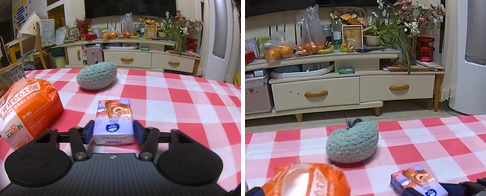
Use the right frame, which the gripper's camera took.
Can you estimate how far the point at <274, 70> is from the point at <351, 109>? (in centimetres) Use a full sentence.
Going straight from the point at <351, 109> to the point at <274, 70> covers 56.7 cm.

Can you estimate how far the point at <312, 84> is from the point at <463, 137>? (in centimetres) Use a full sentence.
Going straight from the point at <463, 137> to the point at <312, 84> covers 99.2 cm.

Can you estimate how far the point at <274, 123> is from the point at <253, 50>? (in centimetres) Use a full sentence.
Going straight from the point at <253, 50> to the point at <274, 123> covers 49.4 cm.

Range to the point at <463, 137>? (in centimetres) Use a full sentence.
From the viewpoint of this photo, the point at <463, 137> is 42.7 cm away.

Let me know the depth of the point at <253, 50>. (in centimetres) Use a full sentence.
Along the camera's viewing axis, the point at <253, 50> is 124.9 cm out.

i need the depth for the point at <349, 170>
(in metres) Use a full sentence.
Relative to the camera, the point at <349, 170> sits at a depth of 0.328 m.

